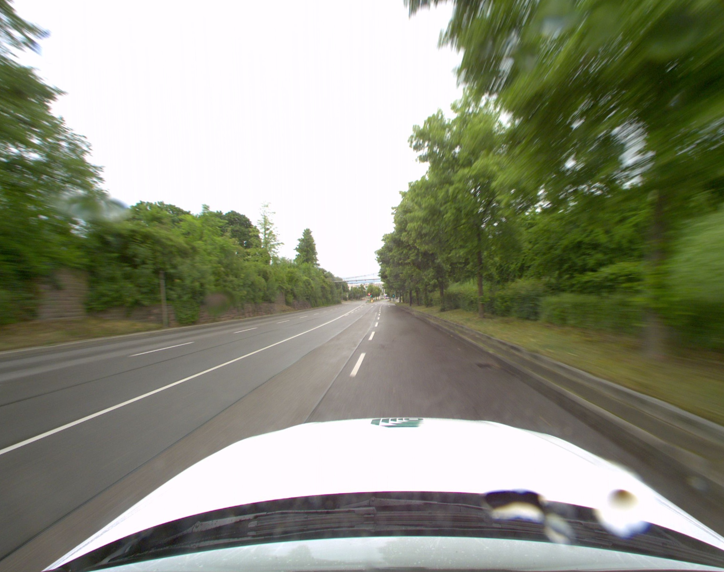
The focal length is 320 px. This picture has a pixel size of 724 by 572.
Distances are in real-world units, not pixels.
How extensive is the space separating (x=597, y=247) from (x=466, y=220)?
20.1 feet

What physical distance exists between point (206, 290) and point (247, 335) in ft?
25.6

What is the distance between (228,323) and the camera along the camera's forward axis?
22.2 metres

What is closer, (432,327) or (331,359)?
(331,359)

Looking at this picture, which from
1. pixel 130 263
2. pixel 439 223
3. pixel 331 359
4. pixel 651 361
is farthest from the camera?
pixel 130 263

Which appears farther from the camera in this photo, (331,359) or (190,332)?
(190,332)

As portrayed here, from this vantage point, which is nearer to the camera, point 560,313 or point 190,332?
point 560,313

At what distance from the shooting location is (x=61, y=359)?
9.54 metres

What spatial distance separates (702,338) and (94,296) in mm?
20422

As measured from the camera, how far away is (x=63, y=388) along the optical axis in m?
6.38

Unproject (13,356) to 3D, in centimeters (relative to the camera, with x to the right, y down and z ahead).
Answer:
(-967, 197, 995)

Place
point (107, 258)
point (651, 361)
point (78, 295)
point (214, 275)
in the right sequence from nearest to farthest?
point (651, 361) < point (78, 295) < point (107, 258) < point (214, 275)

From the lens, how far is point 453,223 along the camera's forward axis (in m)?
12.7

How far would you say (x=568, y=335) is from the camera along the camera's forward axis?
7.08 meters

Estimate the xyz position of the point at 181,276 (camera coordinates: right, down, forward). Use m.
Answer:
(-9.58, -0.46, 18.29)

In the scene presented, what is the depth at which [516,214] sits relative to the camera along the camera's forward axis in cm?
825

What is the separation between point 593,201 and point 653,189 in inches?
63.7

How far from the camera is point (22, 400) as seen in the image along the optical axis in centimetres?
571

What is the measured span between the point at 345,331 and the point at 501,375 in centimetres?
1015

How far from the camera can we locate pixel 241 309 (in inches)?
1025

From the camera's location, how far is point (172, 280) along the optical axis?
1862 centimetres

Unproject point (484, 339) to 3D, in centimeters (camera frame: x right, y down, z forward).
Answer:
(392, 166, 975)

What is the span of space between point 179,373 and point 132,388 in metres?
1.15
